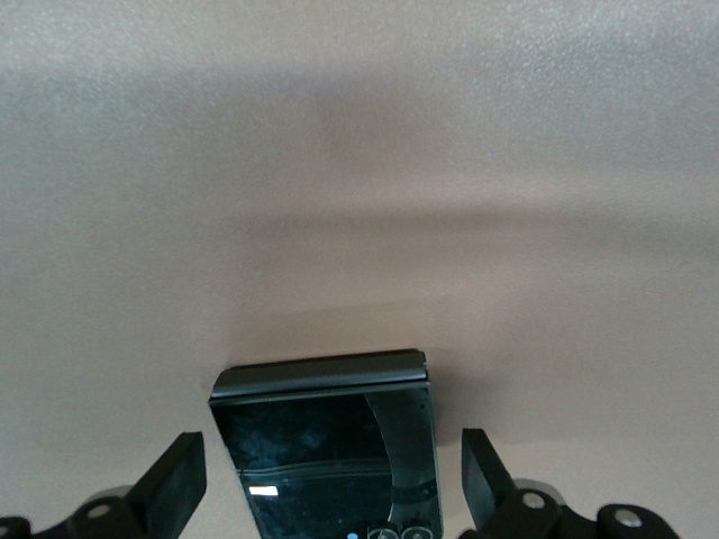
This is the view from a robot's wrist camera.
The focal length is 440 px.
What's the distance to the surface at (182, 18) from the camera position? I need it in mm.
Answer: 108 millimeters
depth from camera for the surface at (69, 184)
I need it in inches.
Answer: 5.0 inches
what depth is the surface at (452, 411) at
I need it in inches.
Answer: 6.2 inches
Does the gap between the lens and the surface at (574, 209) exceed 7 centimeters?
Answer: Yes
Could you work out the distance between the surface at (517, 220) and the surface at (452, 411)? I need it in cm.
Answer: 7.3 centimeters
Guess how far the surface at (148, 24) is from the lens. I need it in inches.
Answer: 4.3 inches
